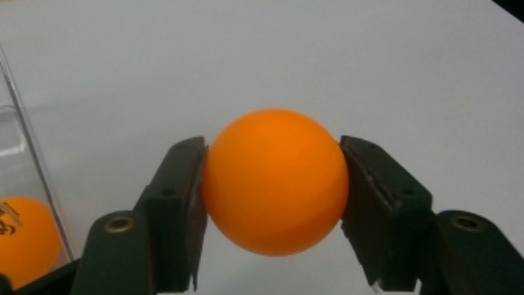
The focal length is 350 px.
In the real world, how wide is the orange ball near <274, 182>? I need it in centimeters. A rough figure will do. 3 cm
